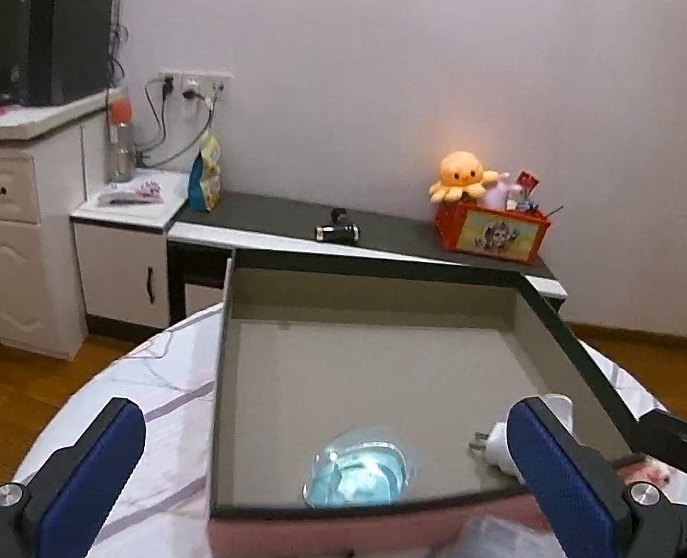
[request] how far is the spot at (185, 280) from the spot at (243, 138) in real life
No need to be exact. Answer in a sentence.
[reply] The actual distance between the spot at (243, 138) and the spot at (185, 280) is close to 504 mm.
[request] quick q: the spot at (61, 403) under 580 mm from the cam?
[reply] No.
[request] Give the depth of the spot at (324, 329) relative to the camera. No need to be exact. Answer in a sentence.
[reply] The camera depth at the spot at (324, 329) is 377 mm.
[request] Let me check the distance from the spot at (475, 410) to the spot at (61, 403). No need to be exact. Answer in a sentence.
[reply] A straight line from the spot at (475, 410) to the spot at (61, 403) would be 1159 mm long.
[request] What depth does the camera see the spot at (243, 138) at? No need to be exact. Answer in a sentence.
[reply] The camera is separated from the spot at (243, 138) by 1352 mm.
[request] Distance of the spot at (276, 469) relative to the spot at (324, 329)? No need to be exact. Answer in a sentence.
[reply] A straight line from the spot at (324, 329) to the spot at (276, 469) would be 149 mm long.
